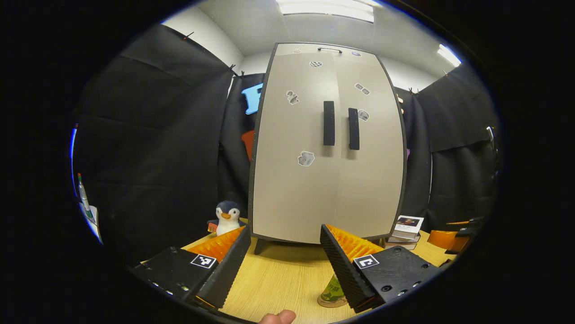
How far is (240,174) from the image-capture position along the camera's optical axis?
1.07 metres

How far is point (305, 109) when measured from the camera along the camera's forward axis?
1.345ft

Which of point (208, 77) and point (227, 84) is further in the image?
point (227, 84)

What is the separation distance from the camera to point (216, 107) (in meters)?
0.98

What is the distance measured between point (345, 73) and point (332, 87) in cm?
10.7

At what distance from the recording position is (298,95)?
16.45 inches

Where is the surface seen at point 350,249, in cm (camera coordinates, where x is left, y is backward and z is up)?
(-4.8, -9.0, -7.7)

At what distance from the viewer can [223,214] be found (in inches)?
20.63

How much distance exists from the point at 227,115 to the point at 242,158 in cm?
42.6

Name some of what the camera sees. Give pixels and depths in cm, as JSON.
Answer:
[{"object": "cabinet", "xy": [328, 148], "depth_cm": 38.8}]

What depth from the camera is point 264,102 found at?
449 millimetres

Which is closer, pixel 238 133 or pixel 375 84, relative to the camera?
pixel 375 84

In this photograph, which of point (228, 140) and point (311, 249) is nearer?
point (311, 249)

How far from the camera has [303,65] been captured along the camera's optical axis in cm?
42.2

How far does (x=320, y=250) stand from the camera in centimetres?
48.6

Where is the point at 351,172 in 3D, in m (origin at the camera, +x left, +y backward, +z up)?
(-0.171, -0.382, -0.023)

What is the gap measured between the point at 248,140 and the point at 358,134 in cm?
75.1

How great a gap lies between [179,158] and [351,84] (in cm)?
97.1
